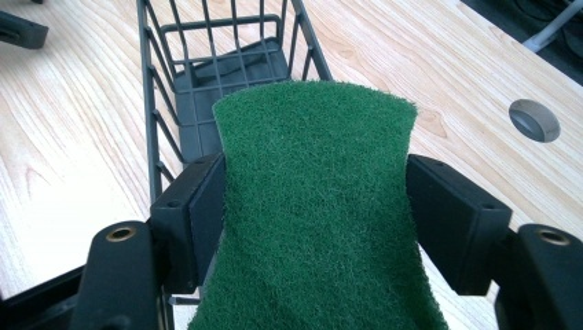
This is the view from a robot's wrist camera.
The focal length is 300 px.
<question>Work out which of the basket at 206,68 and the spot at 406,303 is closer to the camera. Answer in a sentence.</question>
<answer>Between the spot at 406,303 and the basket at 206,68, the nearer to the camera turns out to be the spot at 406,303.</answer>
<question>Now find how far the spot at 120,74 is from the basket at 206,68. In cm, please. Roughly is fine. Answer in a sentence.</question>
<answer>The real-world distance between the basket at 206,68 and the spot at 120,74 is approximately 8 centimetres.</answer>
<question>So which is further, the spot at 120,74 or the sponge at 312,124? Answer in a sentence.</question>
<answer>Between the sponge at 312,124 and the spot at 120,74, the one that lies farther from the camera is the spot at 120,74.</answer>
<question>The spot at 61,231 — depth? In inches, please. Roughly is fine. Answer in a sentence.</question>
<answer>From the viewpoint of this photo, the spot at 61,231 is 8 inches away.</answer>
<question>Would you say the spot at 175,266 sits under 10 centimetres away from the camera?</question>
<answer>Yes.</answer>
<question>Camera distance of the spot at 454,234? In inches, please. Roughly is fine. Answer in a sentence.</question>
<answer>The distance between the lens and the spot at 454,234 is 3 inches.</answer>
